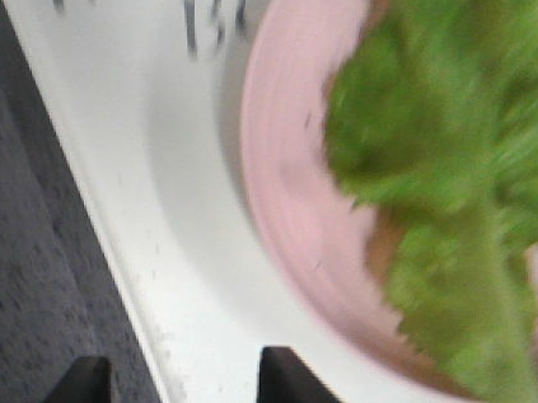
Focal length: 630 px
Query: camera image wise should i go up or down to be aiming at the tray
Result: Up.
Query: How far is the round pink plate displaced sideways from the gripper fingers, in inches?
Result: 2.1 in to the right.
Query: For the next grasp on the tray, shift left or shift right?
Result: Left.
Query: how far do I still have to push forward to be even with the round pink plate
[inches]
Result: 4.8 in.
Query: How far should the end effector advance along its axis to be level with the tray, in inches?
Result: 6.3 in.
